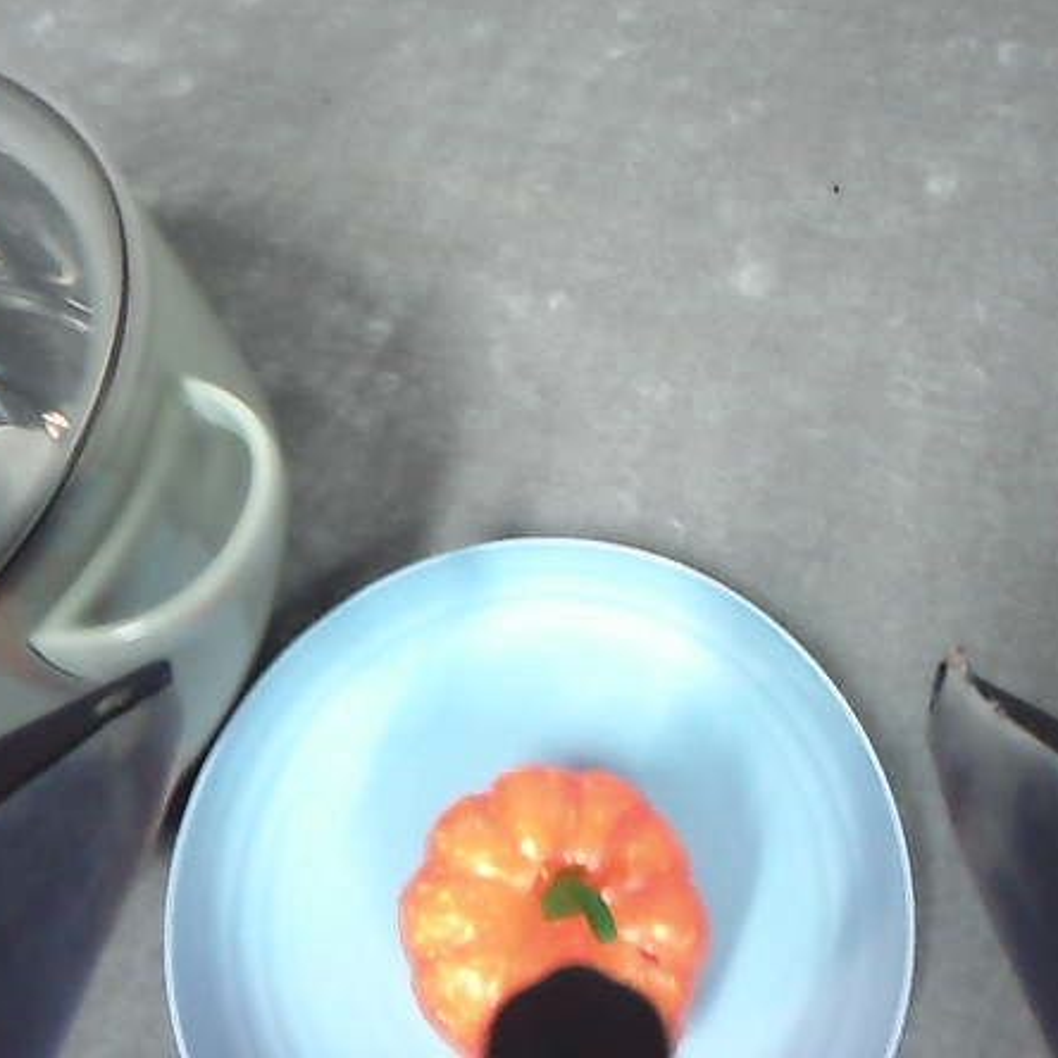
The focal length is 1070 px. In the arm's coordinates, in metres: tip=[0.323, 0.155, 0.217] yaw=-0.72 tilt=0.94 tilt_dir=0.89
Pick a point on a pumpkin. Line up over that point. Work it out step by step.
Pumpkin: pixel (551, 906)
Where the gripper would land: (581, 919)
Offset right in the image ≈ -0.008 m
Offset up in the image ≈ 0.003 m
Image right, in the arm's axes = (cos(yaw), sin(yaw)) = (cos(-0.72), sin(-0.72)) = (0.752, -0.659)
Image up, in the arm's axes = (-sin(yaw), cos(yaw)) = (0.659, 0.752)
Move = offset right × image right + offset up × image up = -0.008 × (0.752, -0.659) + 0.003 × (0.659, 0.752) = (-0.004, 0.008) m
New position = tip + move = (0.323, 0.155) + (-0.004, 0.008) = (0.319, 0.163) m
Distance to move = √((-0.004)² + 0.008²) = 0.009 m
Lined up before moving (within 0.02 m)? 0.009 < 0.02, so yes
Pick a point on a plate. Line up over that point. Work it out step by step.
Plate: pixel (756, 701)
Where the gripper would land: (581, 919)
Offset right in the image ≈ 0.053 m
Offset up in the image ≈ 0.072 m
Image right, in the arm's axes = (cos(yaw), sin(yaw)) = (cos(-0.72), sin(-0.72)) = (0.752, -0.659)
Image up, in the arm's axes = (-sin(yaw), cos(yaw)) = (0.659, 0.752)
Move = offset right × image right + offset up × image up = 0.053 × (0.752, -0.659) + 0.072 × (0.659, 0.752) = (0.087, 0.019) m
New position = tip + move = (0.323, 0.155) + (0.087, 0.019) = (0.410, 0.174) m
Distance to move = √(0.087² + 0.019²) = 0.089 m
Lined up before moving (within 0.02 m)? 0.089 ≥ 0.02, so no
